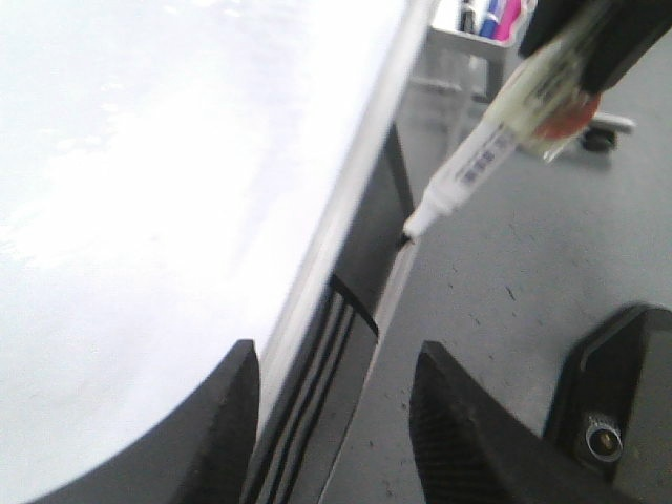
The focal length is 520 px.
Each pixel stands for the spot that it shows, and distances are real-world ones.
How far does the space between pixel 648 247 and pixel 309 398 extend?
0.897 metres

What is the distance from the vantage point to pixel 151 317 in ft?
0.823

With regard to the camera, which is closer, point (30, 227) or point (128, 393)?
point (30, 227)

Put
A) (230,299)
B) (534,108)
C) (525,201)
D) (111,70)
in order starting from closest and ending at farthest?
(534,108) → (111,70) → (230,299) → (525,201)

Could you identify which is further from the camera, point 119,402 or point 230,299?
point 230,299

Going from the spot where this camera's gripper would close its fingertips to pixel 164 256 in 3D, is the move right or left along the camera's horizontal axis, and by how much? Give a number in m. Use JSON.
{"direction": "left", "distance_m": 0.084}

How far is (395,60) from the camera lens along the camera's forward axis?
13.08 inches

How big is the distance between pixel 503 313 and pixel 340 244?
0.848m

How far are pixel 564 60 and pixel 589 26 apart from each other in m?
0.011

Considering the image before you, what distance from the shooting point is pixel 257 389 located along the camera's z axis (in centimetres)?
11.1

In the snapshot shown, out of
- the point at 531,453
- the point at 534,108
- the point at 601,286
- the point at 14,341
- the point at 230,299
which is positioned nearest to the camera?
the point at 531,453

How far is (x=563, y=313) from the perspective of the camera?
1044 mm

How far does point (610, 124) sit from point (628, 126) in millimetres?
35

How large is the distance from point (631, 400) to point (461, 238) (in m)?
0.452

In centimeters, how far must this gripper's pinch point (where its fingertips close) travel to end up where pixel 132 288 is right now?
16.1

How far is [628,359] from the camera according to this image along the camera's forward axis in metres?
0.849

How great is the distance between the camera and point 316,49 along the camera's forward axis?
0.301 metres

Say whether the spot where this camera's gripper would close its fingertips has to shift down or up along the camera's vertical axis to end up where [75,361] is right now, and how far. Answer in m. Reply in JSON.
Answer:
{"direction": "down", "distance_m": 0.025}

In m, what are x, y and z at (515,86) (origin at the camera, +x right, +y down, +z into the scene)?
(0.056, -0.046, 0.164)

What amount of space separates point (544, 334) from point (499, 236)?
22.2 cm

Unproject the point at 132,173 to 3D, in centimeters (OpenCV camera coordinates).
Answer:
(-9.6, -2.7, 24.5)

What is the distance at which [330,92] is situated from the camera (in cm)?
30.7

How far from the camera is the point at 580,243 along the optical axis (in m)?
1.089

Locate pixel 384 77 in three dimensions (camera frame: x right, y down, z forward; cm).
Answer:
(3.0, -9.7, 32.9)

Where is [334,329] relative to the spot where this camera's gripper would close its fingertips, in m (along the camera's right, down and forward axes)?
(-0.002, 0.057, 0.356)

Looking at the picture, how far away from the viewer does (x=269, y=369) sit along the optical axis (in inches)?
11.29

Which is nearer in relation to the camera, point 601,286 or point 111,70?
point 111,70
